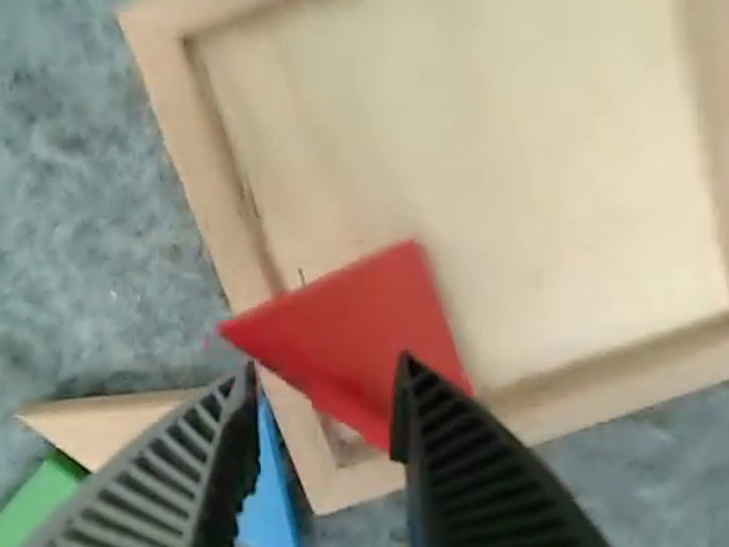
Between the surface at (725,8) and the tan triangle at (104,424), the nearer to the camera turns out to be the surface at (725,8).
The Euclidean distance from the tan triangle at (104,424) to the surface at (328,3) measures 10.7 centimeters.
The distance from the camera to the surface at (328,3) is 14.7 centimeters.
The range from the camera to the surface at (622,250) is 16.6 centimeters.
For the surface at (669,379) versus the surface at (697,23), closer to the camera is the surface at (697,23).
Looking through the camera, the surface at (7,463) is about 17.5 centimeters away.
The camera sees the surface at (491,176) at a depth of 16.1 centimeters.
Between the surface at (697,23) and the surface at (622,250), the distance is 4.8 centimeters.
